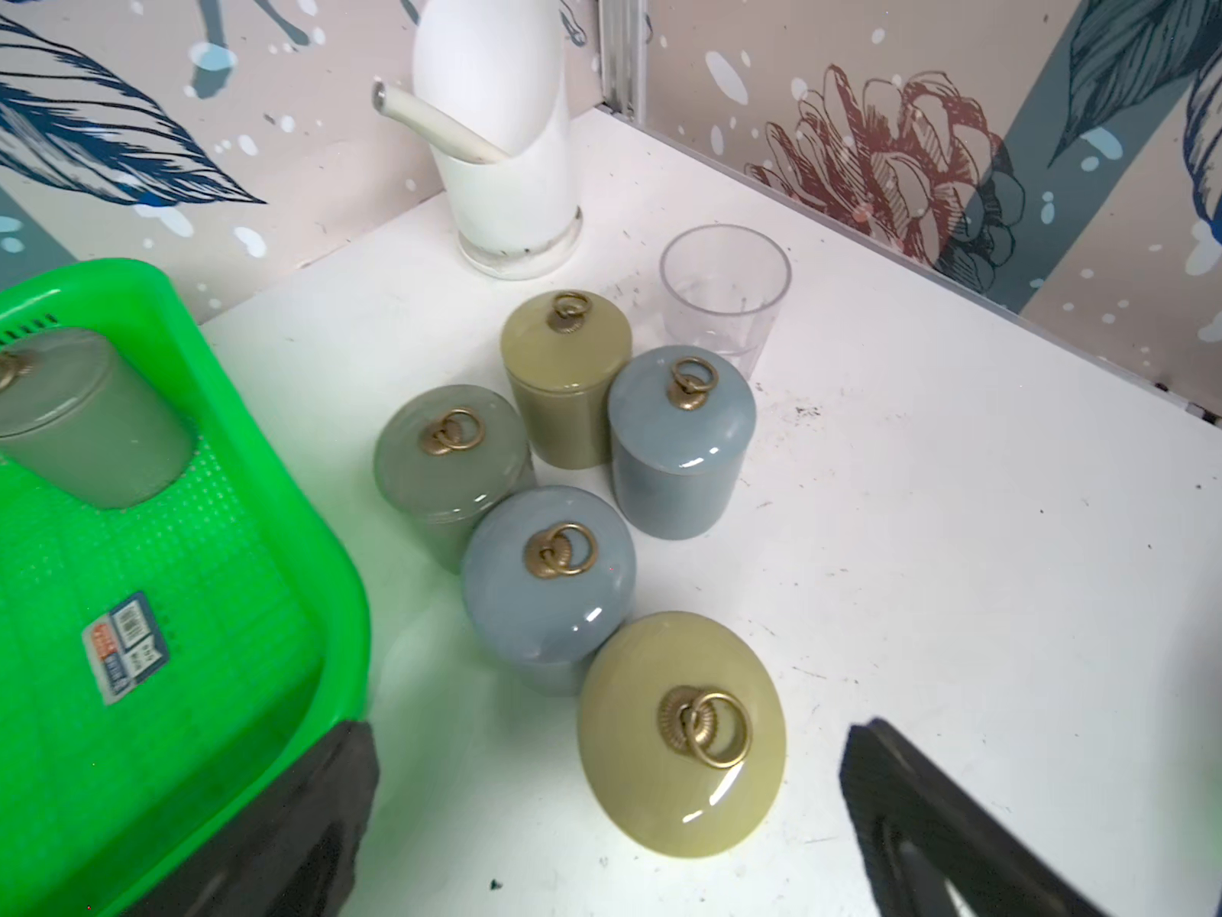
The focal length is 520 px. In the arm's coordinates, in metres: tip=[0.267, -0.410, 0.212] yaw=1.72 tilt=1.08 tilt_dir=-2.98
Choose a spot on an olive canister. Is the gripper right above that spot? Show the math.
Olive canister: at (678, 735)
Going straight down, the gripper lands at: (618, 784)
Error right in the picture ≈ 0.021 m
Error up in the picture ≈ 0.014 m
Picture right, in the arm's axes = (cos(yaw), sin(yaw)) = (cos(1.72), sin(1.72)) = (-0.149, 0.989)
Picture up, in the arm's axes = (-sin(yaw), cos(yaw)) = (-0.989, -0.149)
Move = error right · picture right + error up · picture up = 0.021 · (-0.149, 0.989) + 0.014 · (-0.989, -0.149) = (-0.017, 0.019) m
Goal = tip + move = (0.267, -0.410) + (-0.017, 0.019) = (0.250, -0.391) m
Distance to move = √((-0.017)² + 0.019²) = 0.025 m
Lined up (within 0.02 m)? 0.025 ≥ 0.02, so no
